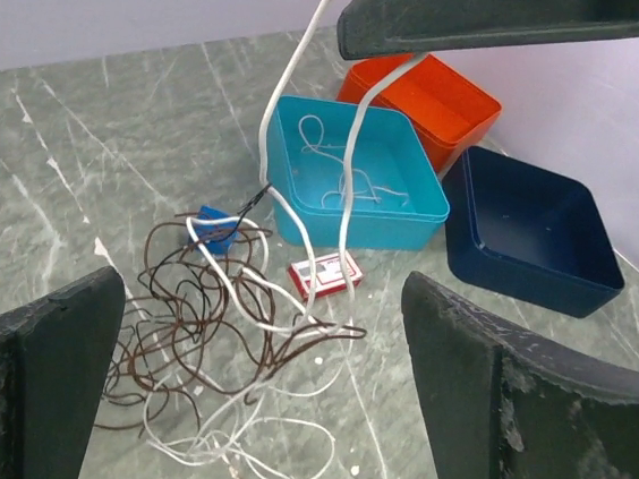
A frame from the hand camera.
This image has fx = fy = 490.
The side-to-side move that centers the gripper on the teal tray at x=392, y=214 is 120mm right.
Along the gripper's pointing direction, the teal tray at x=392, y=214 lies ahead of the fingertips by 249mm.
